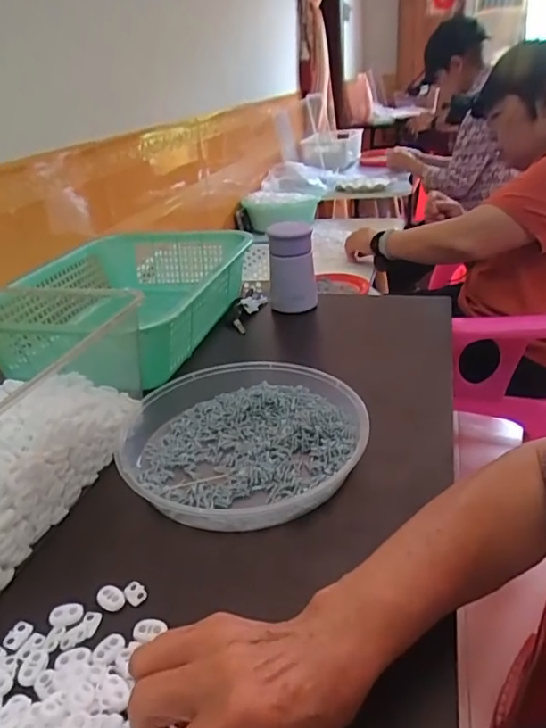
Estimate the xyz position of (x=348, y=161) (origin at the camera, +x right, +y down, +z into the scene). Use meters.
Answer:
(0.385, -1.037, 2.704)

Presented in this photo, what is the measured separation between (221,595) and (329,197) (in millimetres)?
1629

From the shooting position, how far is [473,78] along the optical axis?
2035 millimetres

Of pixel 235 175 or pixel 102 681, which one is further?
pixel 235 175

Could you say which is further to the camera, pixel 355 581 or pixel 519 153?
pixel 519 153

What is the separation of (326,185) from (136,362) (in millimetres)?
1496

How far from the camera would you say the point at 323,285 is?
1185 mm

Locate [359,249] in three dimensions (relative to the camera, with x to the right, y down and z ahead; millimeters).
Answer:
(217, -287, 1323)

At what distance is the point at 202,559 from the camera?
406 mm

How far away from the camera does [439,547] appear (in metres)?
0.320

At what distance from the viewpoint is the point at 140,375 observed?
0.610 meters

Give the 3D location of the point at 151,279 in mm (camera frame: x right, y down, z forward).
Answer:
(-223, -155, 971)

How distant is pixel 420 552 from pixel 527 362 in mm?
911

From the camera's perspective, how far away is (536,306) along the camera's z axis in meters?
1.159

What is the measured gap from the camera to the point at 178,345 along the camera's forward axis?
671 millimetres

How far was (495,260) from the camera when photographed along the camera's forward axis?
1105mm

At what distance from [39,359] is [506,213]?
2.830ft

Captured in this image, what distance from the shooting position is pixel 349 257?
1339 mm

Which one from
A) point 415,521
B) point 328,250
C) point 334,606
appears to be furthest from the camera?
point 328,250

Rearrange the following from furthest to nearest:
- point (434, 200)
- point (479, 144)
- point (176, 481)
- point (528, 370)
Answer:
1. point (479, 144)
2. point (434, 200)
3. point (528, 370)
4. point (176, 481)

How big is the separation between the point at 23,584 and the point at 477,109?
1301 mm

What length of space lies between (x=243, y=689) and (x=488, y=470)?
217mm

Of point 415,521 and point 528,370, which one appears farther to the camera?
point 528,370
